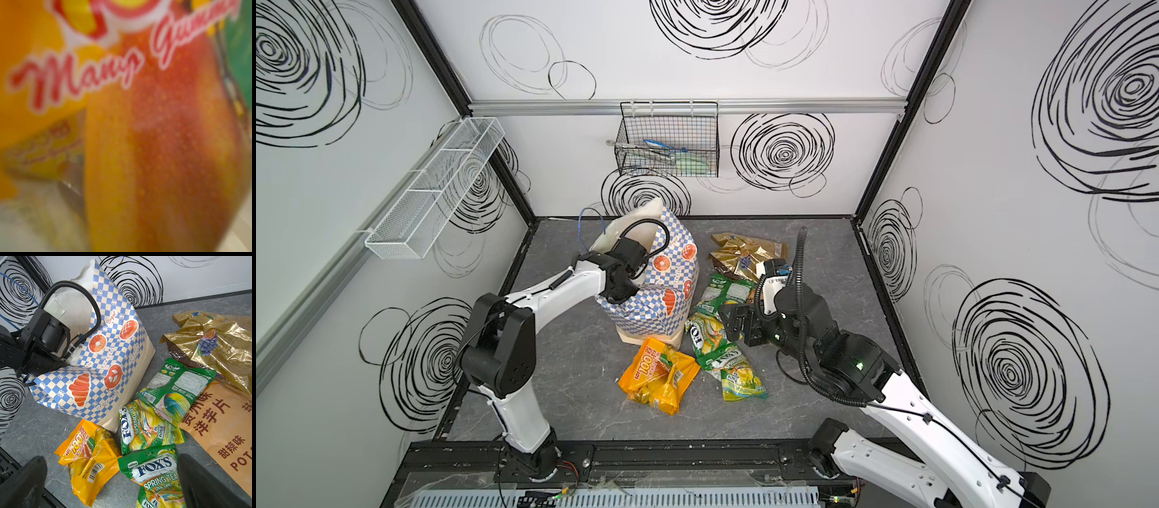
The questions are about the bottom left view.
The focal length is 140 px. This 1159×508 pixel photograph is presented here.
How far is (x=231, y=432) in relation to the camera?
0.976 feet

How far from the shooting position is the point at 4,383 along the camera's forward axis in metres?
0.603

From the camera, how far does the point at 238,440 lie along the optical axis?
0.289 meters

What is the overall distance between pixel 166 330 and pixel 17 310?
688 millimetres

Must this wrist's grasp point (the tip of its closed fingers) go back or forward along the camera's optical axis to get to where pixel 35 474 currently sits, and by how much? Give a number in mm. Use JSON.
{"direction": "back", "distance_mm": 17}

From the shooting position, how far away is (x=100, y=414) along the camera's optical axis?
322mm

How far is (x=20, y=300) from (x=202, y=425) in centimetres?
87.2

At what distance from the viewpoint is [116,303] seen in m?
0.303

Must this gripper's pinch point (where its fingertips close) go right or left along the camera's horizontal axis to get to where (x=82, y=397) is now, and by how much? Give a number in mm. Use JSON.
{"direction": "left", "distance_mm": 74}

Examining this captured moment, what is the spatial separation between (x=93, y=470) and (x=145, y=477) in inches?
4.79

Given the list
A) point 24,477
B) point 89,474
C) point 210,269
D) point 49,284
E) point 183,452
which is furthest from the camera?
point 49,284

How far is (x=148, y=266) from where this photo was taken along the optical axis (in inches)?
20.90

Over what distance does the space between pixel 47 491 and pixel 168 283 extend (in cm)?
78.0

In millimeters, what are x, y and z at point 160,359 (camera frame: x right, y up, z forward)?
(108, 70, 476)

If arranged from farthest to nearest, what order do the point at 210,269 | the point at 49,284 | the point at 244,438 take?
the point at 49,284 → the point at 210,269 → the point at 244,438

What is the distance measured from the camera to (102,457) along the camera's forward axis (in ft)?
1.059

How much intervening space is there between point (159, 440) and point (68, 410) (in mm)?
216

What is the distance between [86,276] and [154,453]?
38.3cm

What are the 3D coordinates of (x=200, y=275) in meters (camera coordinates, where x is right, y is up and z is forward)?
(0.249, 0.337, 0.506)

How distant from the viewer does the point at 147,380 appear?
0.456 metres

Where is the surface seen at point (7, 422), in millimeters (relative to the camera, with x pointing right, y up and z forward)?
(-583, -188, 636)

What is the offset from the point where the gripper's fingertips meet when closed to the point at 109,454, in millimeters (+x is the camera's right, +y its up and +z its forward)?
(-31, -109, 234)

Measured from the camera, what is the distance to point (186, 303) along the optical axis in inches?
21.31

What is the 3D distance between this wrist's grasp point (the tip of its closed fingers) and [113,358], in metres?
0.236

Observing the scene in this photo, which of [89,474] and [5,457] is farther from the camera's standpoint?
[5,457]

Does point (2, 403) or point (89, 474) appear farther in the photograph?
point (2, 403)
